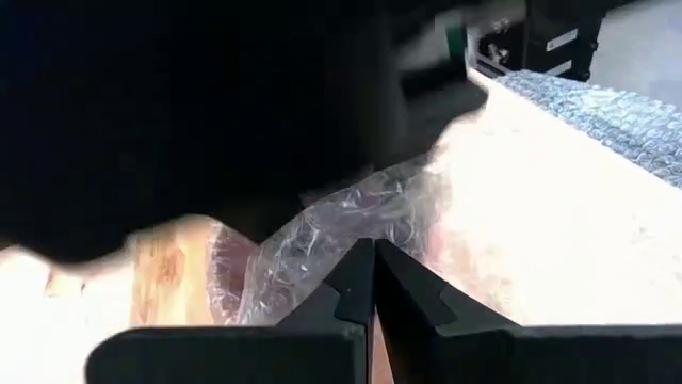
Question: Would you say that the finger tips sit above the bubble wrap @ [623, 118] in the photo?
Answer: No.

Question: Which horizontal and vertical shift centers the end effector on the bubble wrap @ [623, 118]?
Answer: Shift 0.202 m to the right and 0.021 m up.

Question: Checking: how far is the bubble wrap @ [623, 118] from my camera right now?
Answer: 0.260 m or so.

